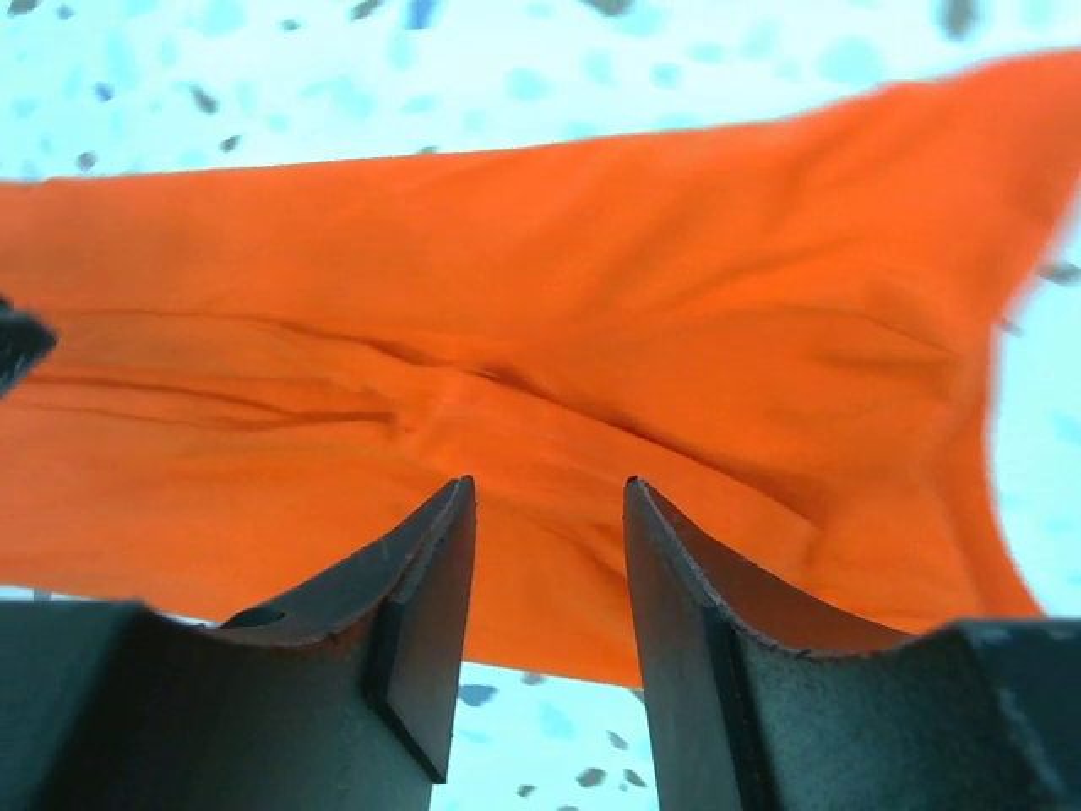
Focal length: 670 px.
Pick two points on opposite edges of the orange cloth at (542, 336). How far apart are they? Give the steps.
Real span ~ 20.5 cm
Edges: (519, 151), (585, 676)
Span in the image = sqrt((585 - 519)**2 + (676 - 151)**2) = 529 px
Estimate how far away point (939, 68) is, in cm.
20.7
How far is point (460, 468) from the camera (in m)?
0.248
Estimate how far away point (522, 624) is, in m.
0.274
